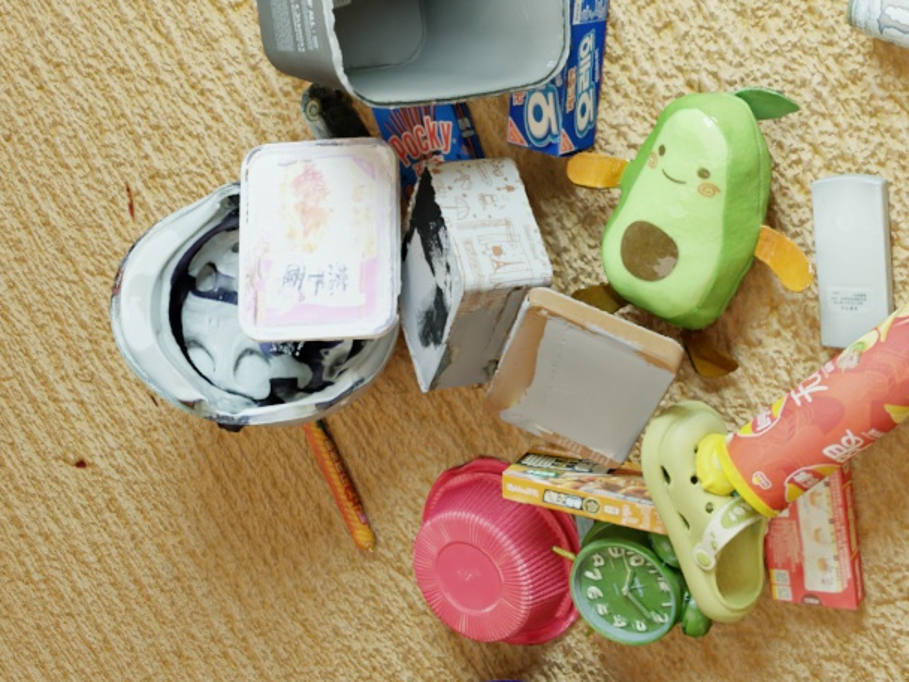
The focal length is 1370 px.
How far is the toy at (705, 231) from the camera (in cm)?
107.6
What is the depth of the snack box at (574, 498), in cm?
118.5
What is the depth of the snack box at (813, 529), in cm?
112.4
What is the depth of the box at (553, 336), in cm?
112.1
